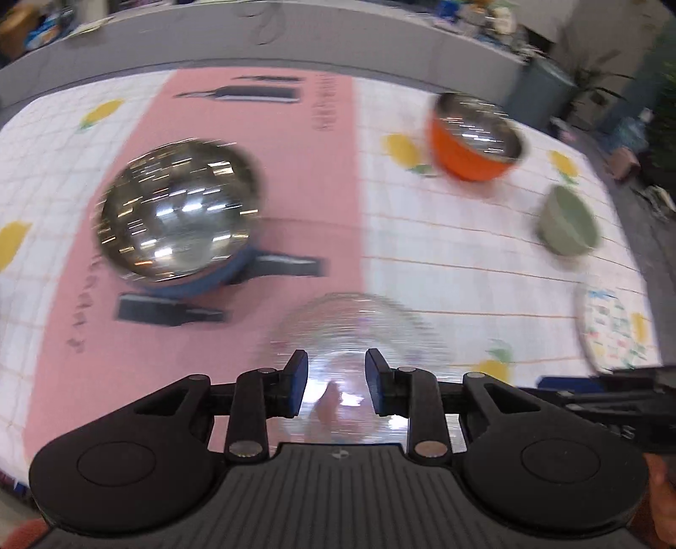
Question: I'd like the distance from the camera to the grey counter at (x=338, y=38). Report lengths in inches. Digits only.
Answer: 44.4

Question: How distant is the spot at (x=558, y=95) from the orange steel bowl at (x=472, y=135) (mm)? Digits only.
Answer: 1321

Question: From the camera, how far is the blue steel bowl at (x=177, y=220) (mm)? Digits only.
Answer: 230

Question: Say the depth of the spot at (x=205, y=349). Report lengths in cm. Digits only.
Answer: 23.1

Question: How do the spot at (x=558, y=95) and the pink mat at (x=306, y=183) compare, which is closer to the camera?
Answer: pink mat at (x=306, y=183)

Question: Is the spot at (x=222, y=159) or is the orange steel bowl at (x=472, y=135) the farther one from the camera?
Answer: orange steel bowl at (x=472, y=135)

